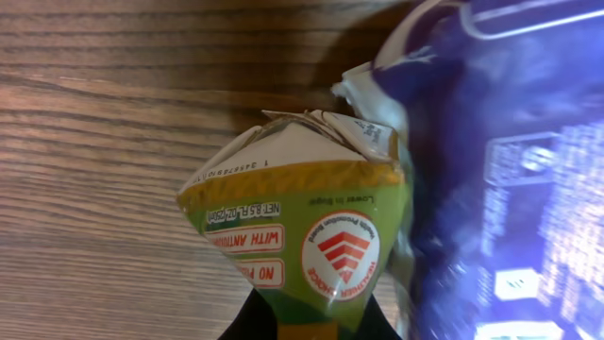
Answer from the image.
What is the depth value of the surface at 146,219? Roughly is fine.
14 centimetres
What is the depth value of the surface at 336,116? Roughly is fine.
8 centimetres
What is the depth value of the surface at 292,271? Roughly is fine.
7 centimetres
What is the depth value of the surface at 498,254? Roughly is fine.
7 centimetres
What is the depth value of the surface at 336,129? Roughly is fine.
8 centimetres
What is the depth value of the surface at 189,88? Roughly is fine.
11 centimetres
